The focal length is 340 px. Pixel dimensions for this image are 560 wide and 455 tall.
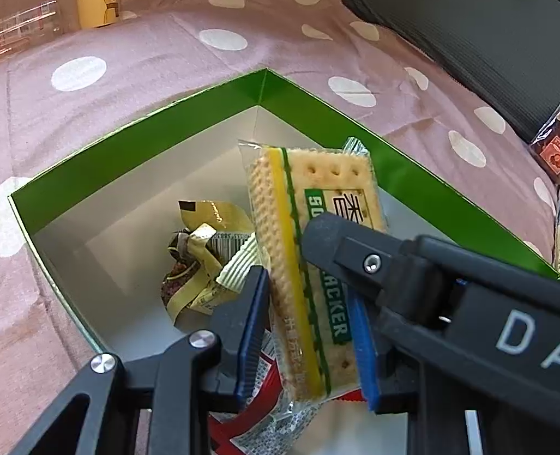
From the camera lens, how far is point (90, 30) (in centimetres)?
33.7

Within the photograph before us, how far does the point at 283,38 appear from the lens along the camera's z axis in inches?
16.88

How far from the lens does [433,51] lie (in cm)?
52.9

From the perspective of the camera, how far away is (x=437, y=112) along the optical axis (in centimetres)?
41.9

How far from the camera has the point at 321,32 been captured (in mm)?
482

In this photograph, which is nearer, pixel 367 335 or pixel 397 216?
pixel 367 335

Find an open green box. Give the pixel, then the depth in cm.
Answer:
(137,142), 17.4 cm

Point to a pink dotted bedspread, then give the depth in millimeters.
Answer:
(148, 71), 303 millimeters

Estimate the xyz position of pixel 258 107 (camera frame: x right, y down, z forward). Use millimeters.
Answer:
(-18, -93, 248)

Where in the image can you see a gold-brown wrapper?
[197, 267]

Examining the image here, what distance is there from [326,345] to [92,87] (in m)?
0.31

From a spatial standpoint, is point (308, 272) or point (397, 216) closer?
point (308, 272)

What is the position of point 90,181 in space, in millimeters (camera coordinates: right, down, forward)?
(-105, -22, 162)

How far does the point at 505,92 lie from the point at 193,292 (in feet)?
2.03

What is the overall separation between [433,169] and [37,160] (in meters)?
0.37

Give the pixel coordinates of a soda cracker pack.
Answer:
(312, 213)

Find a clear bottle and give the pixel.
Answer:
(17, 33)

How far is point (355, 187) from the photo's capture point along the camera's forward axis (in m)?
0.13

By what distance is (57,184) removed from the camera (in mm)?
143

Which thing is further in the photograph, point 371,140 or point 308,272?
point 371,140

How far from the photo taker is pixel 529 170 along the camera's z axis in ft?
1.34

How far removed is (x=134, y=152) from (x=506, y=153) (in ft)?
1.64
